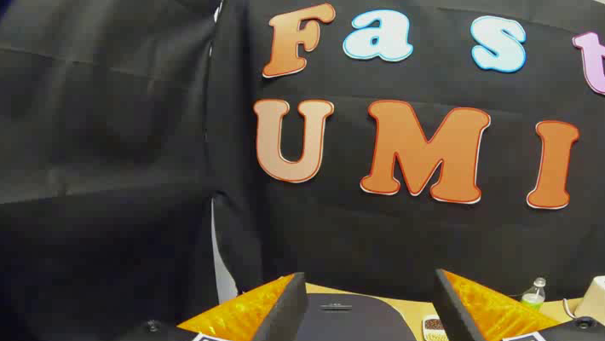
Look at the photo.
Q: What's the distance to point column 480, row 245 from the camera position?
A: approximately 68.3 centimeters
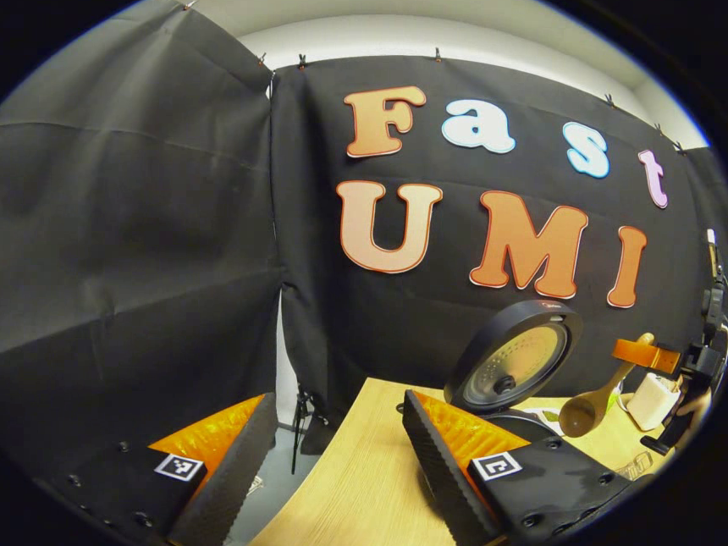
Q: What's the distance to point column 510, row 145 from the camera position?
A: approximately 68.8 centimeters
